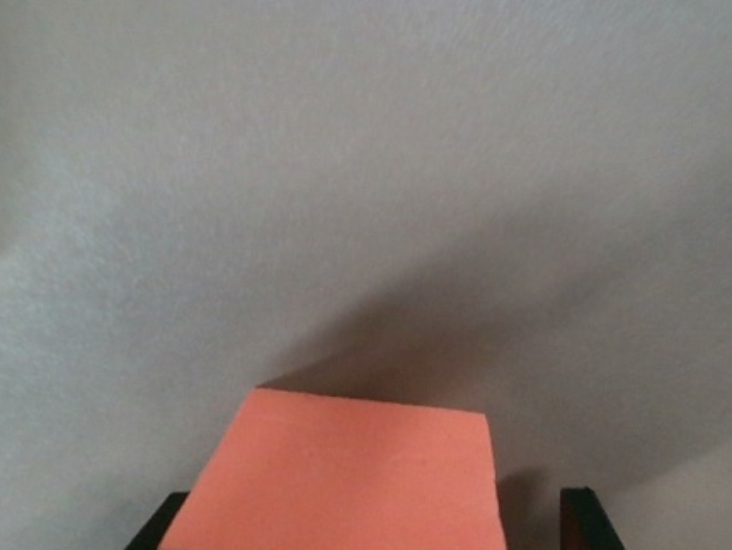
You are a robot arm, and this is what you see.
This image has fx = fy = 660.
Question: how far is the hand from the orange block at the finger tips
Use a full sentence.
Answer: The gap between the jaw tips and the orange block is about 2.1 inches.

